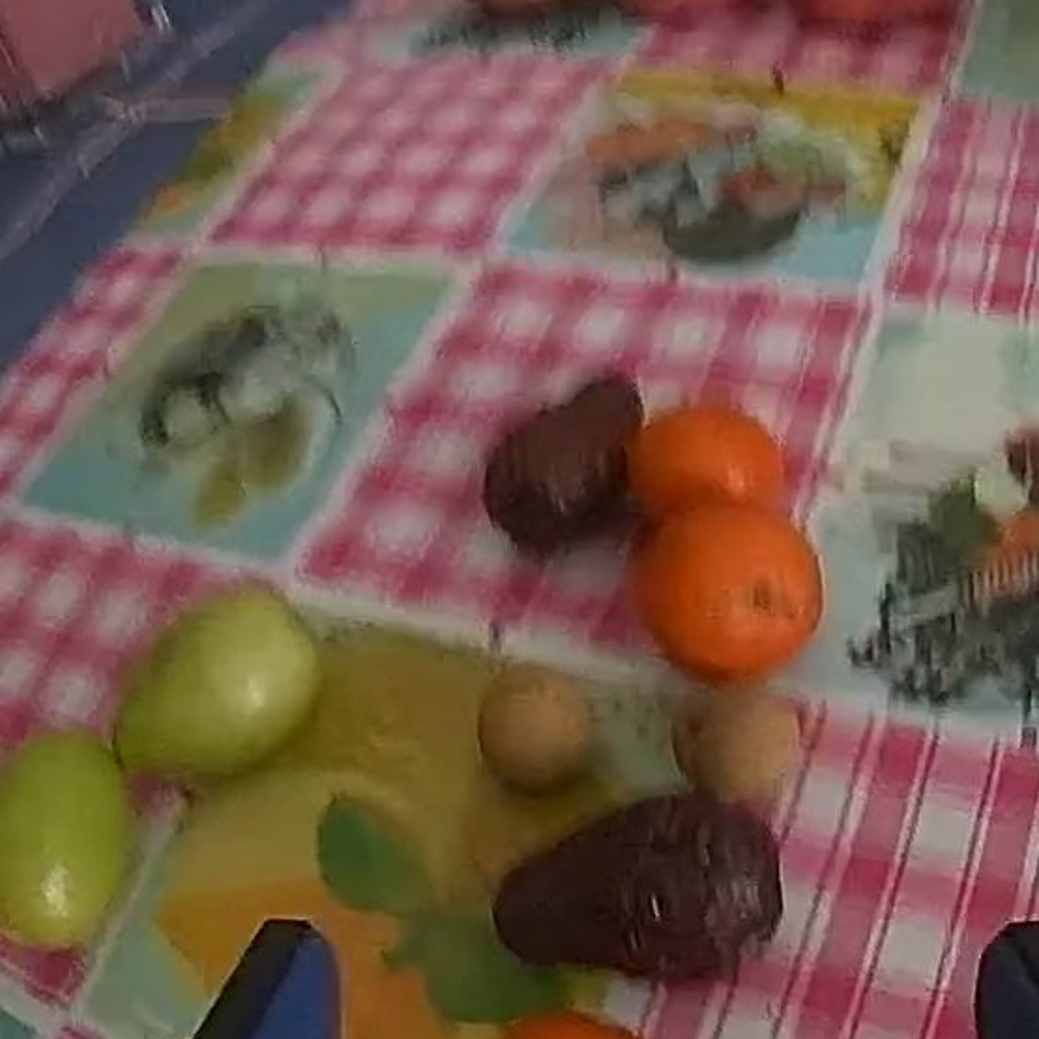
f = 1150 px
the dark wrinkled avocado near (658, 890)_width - 1.2 inches
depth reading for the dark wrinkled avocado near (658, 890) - 7.6 inches
